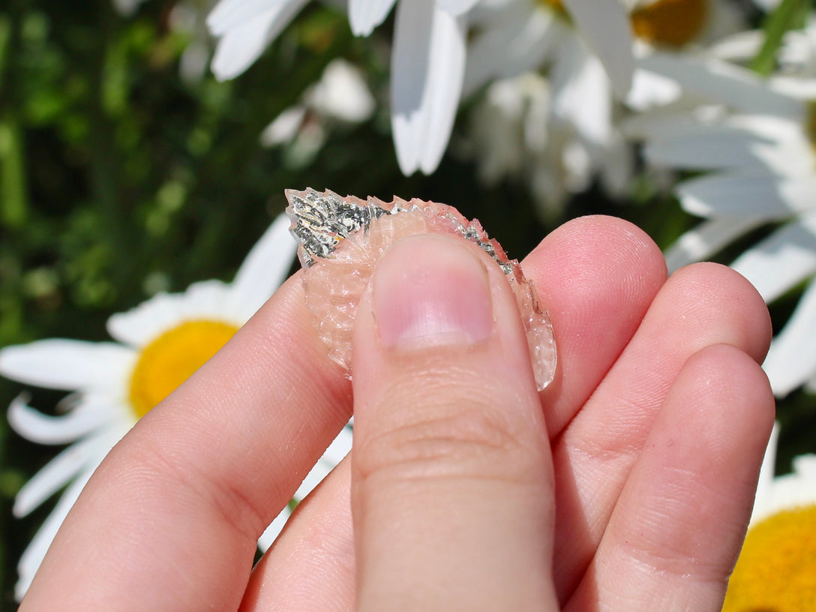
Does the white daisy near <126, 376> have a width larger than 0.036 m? yes
